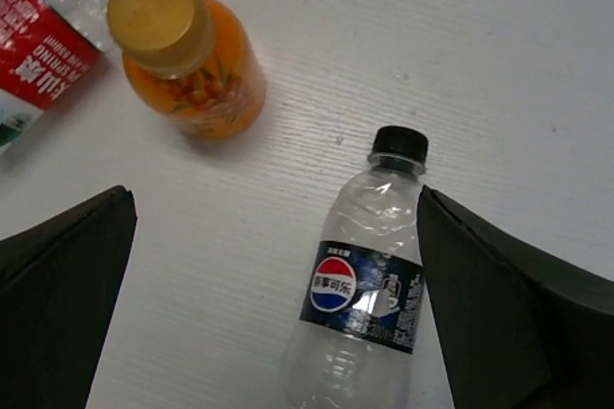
Operator: Would turning the camera left reduce the error in centring the orange bottle at <190, 63>?
Robot: Yes.
Operator: Does moving the blue label at <364, 295> a short way to the right in the image take it farther from the red label at <16, 41>?
Robot: Yes.
Operator: A tool is carried from the blue label at <364, 295> straight over to the orange bottle at <190, 63>. Does it head right or left in the picture?
Robot: Left.
Operator: To measure how far the red label at <16, 41> is from the gripper, holding the tape's zero end at the red label at <16, 41>, which way would the tape run as seen from the camera, right or left?
Robot: Right.
Operator: Plotting raw top-origin pixel (x, y) centers on a standard y-up chart, which point sits nearer the chart's top, the blue label at <364, 295> or the red label at <16, 41>?
Robot: The blue label.
